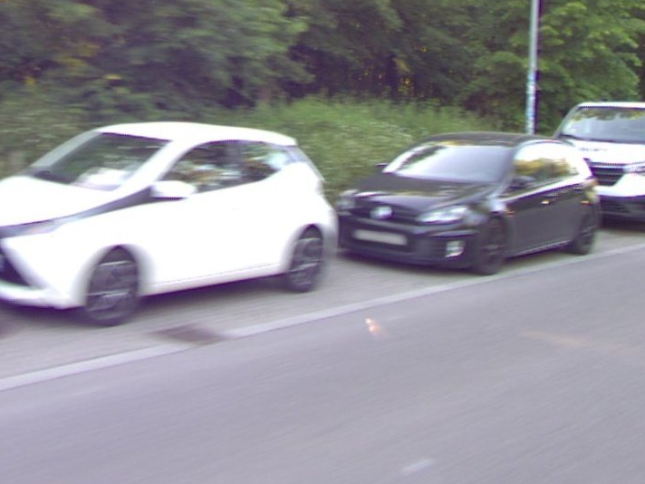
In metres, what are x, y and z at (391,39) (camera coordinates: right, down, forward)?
(2.09, -5.98, 28.49)

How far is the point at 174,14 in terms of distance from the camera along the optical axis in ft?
41.7

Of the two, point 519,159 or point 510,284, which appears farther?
point 519,159

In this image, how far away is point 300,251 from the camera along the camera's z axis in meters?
8.50

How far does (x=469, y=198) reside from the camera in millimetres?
10093

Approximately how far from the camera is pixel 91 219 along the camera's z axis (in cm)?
656

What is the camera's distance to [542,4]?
2190 cm

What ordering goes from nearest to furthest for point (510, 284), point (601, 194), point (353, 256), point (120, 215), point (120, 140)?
point (120, 215) → point (120, 140) → point (510, 284) → point (353, 256) → point (601, 194)

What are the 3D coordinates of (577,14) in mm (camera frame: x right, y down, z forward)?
(6104, -5464, 23899)

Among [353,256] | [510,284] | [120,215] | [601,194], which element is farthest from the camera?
[601,194]

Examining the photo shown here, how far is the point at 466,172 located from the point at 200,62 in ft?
17.0

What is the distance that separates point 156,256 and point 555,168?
20.1 feet

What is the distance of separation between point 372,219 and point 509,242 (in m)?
1.47

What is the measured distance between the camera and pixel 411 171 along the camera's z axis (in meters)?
11.1

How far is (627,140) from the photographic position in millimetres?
15282

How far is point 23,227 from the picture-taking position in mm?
6564

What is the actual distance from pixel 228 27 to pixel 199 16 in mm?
1704

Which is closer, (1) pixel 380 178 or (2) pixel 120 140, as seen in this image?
(2) pixel 120 140

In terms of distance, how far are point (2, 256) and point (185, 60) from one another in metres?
7.89

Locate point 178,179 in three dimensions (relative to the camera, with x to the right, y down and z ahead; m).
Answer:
(-1.29, -0.53, 8.18)

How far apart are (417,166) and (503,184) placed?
1056 millimetres

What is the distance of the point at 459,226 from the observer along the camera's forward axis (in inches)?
390

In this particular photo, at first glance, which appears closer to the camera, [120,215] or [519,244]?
[120,215]
